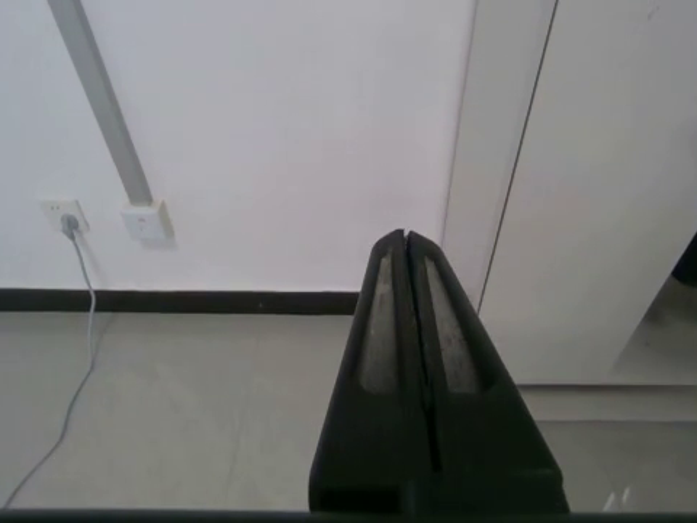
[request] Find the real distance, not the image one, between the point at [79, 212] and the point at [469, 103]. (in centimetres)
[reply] 83.0 cm
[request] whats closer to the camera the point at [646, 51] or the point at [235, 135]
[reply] The point at [646, 51]
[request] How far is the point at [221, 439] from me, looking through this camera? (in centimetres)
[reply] 101.0 cm
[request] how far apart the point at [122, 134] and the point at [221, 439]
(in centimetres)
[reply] 64.1 cm
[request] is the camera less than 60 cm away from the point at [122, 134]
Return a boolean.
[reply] False
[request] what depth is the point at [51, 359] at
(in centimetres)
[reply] 114.3 cm
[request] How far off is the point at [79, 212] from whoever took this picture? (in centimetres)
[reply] 102.9 cm
